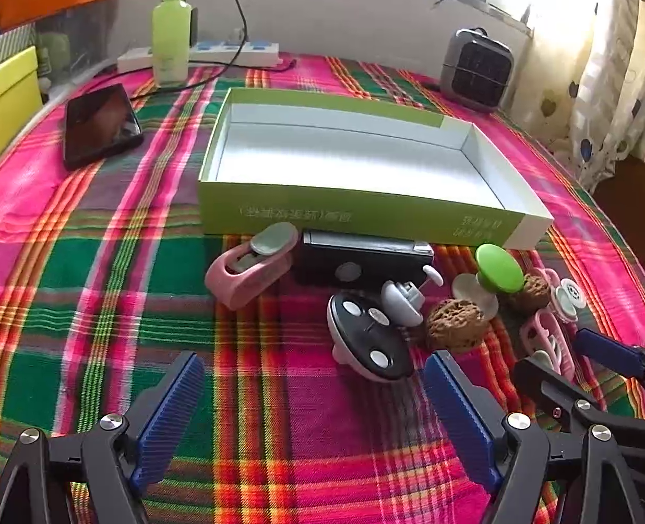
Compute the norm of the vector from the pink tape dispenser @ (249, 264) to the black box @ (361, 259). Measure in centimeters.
5.2 cm
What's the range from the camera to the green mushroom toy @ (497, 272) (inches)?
6.0 in
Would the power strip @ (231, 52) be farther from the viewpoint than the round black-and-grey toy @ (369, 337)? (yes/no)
yes
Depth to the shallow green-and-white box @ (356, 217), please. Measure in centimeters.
17.3 cm
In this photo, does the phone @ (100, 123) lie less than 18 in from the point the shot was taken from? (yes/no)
yes
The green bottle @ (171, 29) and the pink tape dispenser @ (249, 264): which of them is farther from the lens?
the green bottle
